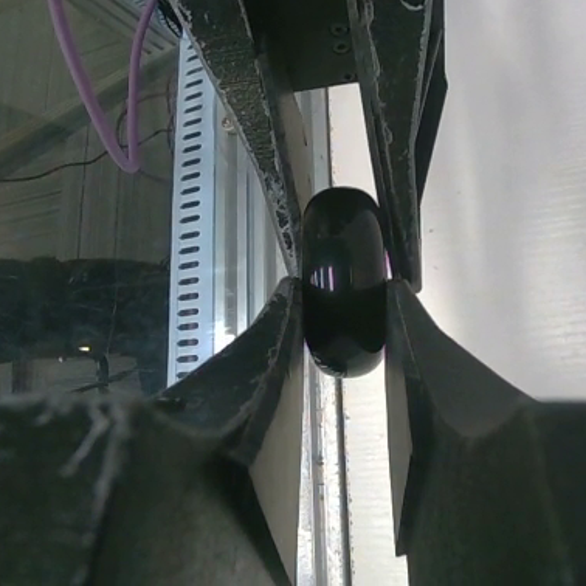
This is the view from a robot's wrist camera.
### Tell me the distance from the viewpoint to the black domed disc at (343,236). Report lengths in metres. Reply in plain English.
The black domed disc at (343,236) sits about 0.138 meters away.

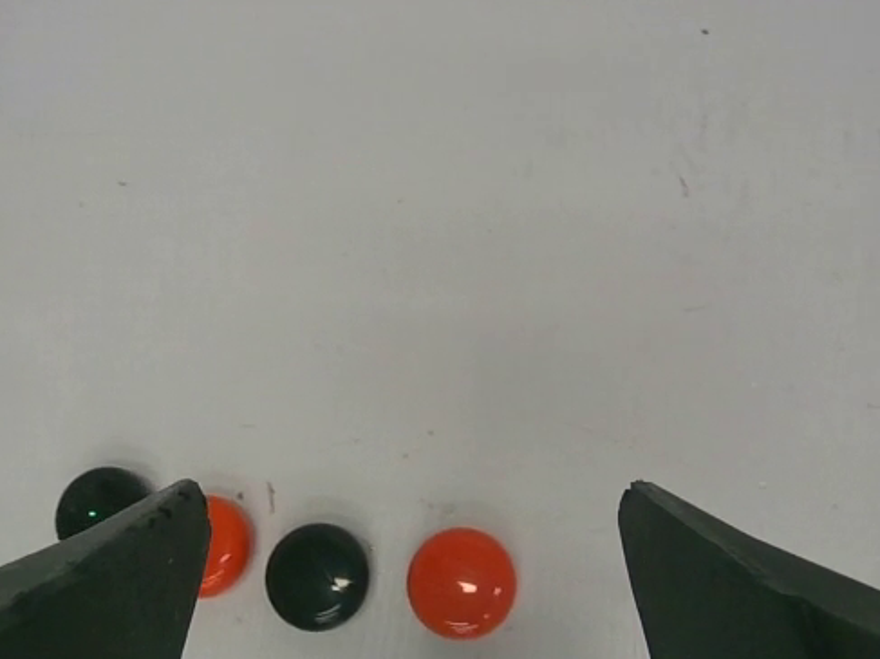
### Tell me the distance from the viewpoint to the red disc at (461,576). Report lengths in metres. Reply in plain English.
The red disc at (461,576) sits about 0.308 meters away.

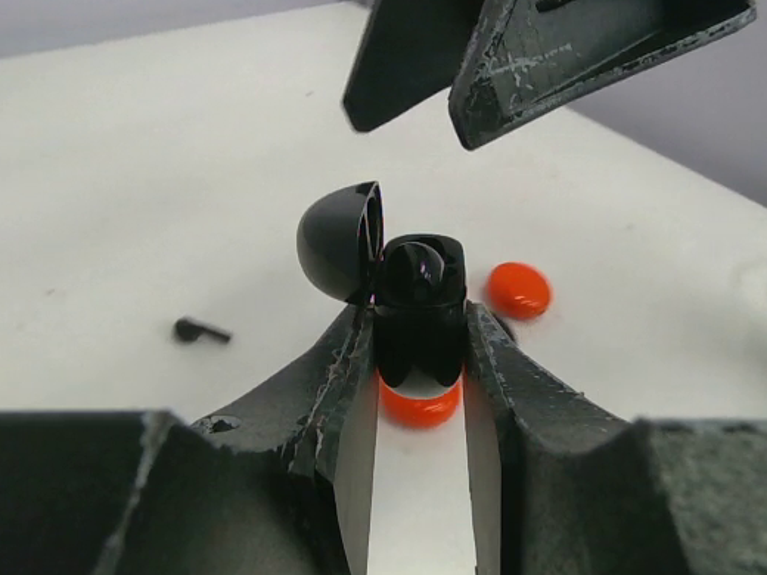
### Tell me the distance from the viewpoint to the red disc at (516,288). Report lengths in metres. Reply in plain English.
The red disc at (516,288) sits about 0.419 meters away.

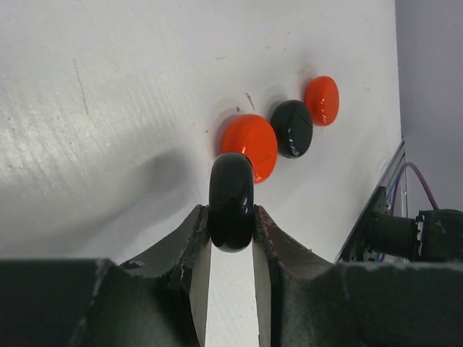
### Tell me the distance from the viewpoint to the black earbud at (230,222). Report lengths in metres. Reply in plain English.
The black earbud at (230,222) sits about 0.120 meters away.

